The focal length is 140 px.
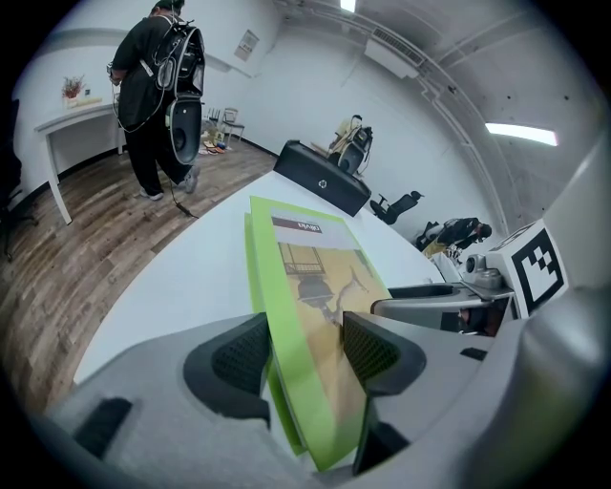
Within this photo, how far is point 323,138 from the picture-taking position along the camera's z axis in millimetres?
2602

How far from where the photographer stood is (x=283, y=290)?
0.319 ft

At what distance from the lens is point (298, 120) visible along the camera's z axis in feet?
8.012

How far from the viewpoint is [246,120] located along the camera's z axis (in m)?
2.508

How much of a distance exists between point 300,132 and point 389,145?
6.176 ft

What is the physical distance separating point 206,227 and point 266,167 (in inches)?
102.77

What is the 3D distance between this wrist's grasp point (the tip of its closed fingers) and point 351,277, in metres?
0.061

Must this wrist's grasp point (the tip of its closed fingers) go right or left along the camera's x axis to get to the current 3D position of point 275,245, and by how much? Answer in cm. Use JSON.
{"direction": "left", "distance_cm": 3.1}

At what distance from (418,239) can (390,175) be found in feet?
6.221

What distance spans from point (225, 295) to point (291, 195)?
229mm

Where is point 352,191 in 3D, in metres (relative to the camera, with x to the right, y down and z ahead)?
(0.117, -0.126, 0.328)

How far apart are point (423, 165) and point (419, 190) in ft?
1.929

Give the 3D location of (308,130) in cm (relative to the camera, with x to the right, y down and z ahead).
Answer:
(9.3, -234.2, 253.9)

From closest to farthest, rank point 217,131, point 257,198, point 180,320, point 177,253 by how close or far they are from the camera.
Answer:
point 180,320, point 177,253, point 257,198, point 217,131

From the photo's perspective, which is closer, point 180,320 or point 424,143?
point 180,320

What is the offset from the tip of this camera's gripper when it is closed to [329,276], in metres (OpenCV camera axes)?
(0.013, -0.026, 0.009)

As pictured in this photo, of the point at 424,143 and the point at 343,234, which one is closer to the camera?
the point at 343,234

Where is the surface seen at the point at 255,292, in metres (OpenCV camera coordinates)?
(-0.043, 0.043, 0.120)

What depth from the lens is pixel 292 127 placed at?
8.328 ft

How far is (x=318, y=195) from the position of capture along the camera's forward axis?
0.347 metres

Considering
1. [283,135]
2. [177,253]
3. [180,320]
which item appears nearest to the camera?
[180,320]

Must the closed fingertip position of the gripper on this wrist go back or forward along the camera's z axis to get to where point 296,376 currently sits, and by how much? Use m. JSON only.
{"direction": "back", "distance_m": 0.045}

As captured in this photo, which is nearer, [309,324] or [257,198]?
[309,324]

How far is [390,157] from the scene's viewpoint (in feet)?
8.403

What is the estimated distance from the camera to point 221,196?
1.331 m

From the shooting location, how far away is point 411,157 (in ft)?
8.003

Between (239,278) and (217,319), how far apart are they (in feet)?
0.133
